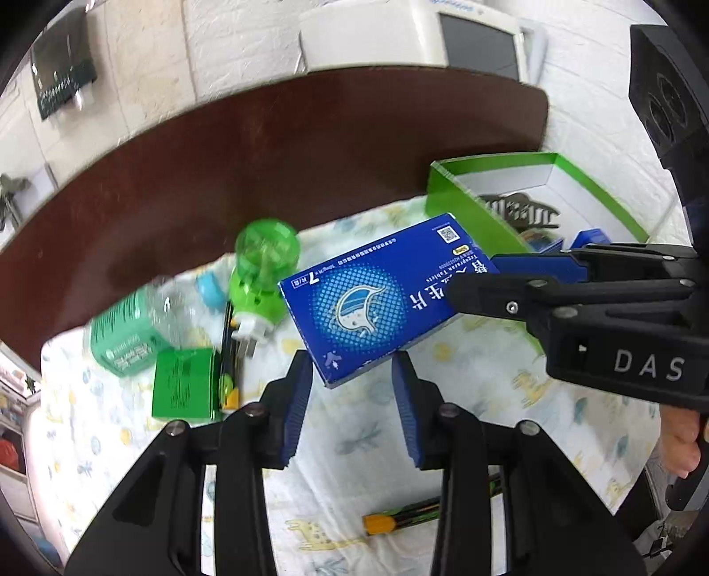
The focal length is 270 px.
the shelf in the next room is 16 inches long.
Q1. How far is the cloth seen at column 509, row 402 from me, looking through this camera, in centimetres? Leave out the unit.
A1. 16.9

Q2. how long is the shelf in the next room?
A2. 16 inches

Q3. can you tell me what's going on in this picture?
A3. a black gripper is over a table with a patterned cloth, with a medicine box near its jaws and a bottle, a small carton, batteries and an open bin around it.

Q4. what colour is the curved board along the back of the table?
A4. it's dark brown.

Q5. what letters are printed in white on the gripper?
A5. the letters das are printed on it.

